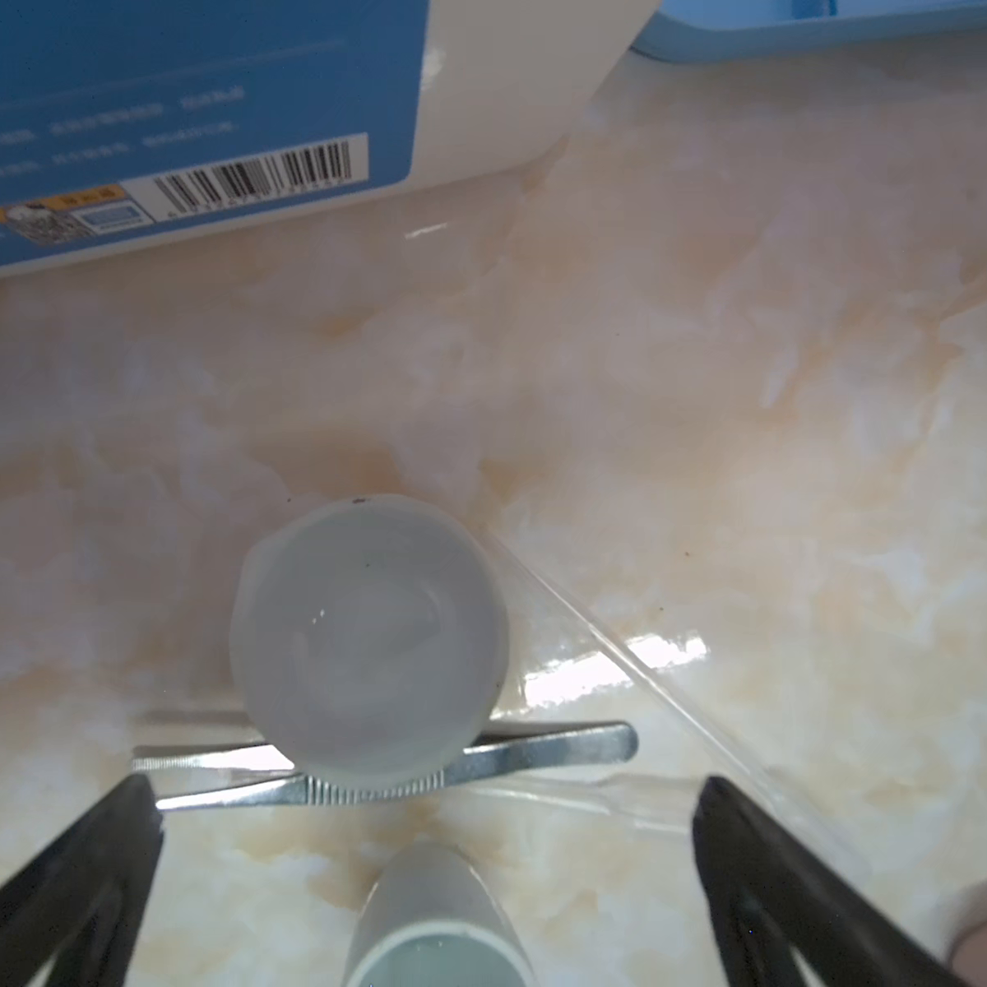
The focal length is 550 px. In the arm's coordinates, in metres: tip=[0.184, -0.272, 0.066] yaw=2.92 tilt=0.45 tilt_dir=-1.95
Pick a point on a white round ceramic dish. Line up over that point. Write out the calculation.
White round ceramic dish: pixel (338, 673)
Spot straight below the gripper: (400, 703)
Error right in the image: about -0.015 m
Error up in the image: about 0.008 m
Image right, in the arm's axes = (cos(yaw), sin(yaw)) = (cos(2.92), sin(2.92)) = (-0.976, 0.220)
Image up, in the arm's axes = (-sin(yaw), cos(yaw)) = (-0.220, -0.976)
Move = error right * image right + error up * image up = -0.015 * (-0.976, 0.220) + 0.008 * (-0.220, -0.976) = (0.013, -0.011) m
New position = tip + move = (0.184, -0.272) + (0.013, -0.011) = (0.197, -0.283) m
Length of the move = sqrt(0.013^2 + (-0.011)^2) = 0.017 m
Lined up before moving (within 0.02 m)? 0.017 < 0.02, so yes
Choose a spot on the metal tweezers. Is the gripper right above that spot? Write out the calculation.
Metal tweezers: pixel (508, 748)
Spot straight below the gripper: (400, 703)
Error right in the image: about 0.031 m
Error up in the image: about -0.017 m
Image right, in the arm's axes = (cos(yaw), sin(yaw)) = (cos(2.92), sin(2.92)) = (-0.976, 0.220)
Image up, in the arm's axes = (-sin(yaw), cos(yaw)) = (-0.220, -0.976)
Move = error right * image right + error up * image up = 0.031 * (-0.976, 0.220) + (-0.017) * (-0.220, -0.976) = (-0.027, 0.023) m
New position = tip + move = (0.184, -0.272) + (-0.027, 0.023) = (0.157, -0.249) m
Length of the move = sqrt((-0.027)^2 + 0.023^2) = 0.035 m
Lined up (within 0.02 m)? 0.035 >= 0.02, so no
